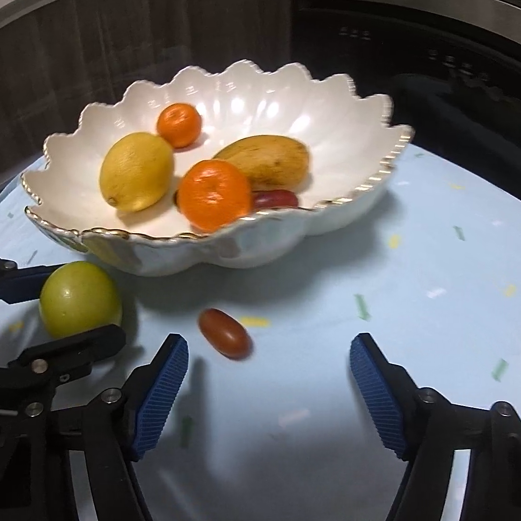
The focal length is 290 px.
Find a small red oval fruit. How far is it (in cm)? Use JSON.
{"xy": [224, 332], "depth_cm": 13.1}
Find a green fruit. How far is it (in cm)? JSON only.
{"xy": [79, 299], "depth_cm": 11.3}
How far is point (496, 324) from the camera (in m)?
0.134
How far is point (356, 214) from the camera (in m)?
0.140
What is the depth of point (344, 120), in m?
0.224
